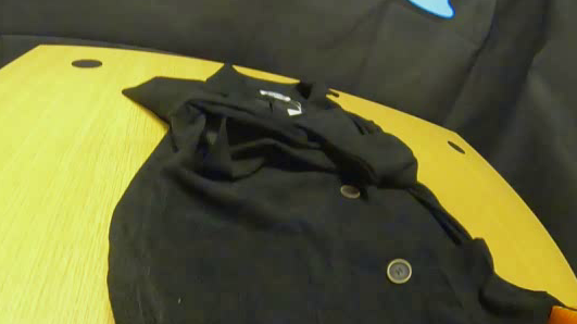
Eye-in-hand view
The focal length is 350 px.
1. How far is the black garment located at (299, 258) from where the picture was taken?
Approximately 236 mm.
2. Depth-wise, how much farther is point (280, 250) than point (246, 284)?
My estimate is 37 mm.
3. distance camera point (352, 189)
Somewhere near 350 mm.
